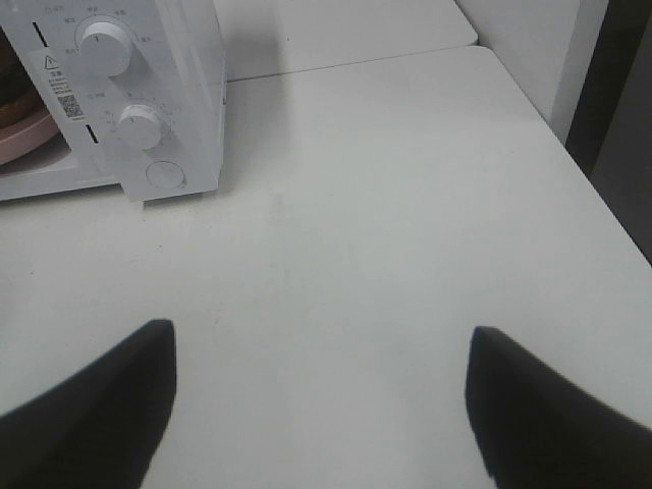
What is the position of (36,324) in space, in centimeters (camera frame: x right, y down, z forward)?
(-24.9, 8.4, 44.3)

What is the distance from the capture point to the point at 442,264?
445mm

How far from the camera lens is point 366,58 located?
691mm

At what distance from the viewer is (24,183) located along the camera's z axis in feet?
1.68

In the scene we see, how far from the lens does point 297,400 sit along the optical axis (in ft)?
1.22

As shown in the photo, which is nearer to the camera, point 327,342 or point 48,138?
point 327,342

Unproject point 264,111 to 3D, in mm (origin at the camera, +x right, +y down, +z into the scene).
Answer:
(-76, -141, 627)

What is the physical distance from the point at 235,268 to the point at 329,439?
177 millimetres

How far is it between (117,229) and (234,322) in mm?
177

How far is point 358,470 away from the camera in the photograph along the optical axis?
337 mm

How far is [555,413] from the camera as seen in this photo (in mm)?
85

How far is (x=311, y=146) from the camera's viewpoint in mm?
573

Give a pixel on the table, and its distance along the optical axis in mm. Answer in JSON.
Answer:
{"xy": [368, 205], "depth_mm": 502}

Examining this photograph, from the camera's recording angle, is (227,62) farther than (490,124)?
Yes

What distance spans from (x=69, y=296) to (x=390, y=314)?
28.5cm

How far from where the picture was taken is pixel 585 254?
438 millimetres

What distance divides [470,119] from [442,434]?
0.36m

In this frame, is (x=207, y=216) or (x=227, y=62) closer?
(x=207, y=216)
